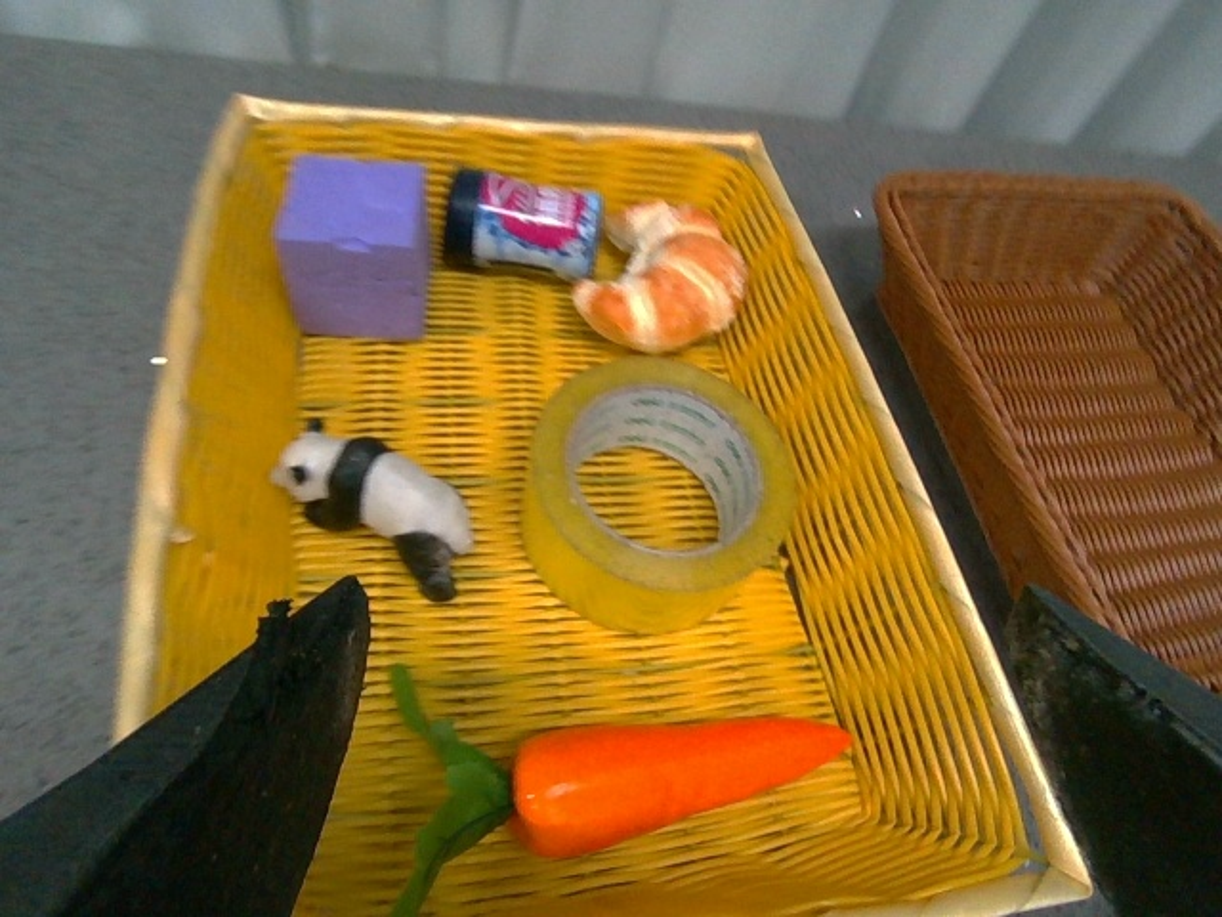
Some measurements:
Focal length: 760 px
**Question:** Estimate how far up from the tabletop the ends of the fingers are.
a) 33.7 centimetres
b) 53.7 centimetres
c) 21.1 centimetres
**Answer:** c

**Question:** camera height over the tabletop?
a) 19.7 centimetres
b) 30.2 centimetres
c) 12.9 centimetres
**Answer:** b

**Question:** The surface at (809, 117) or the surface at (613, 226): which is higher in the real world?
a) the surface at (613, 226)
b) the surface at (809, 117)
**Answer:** a

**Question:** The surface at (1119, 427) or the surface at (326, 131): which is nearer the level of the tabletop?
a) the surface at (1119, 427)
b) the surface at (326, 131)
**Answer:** a

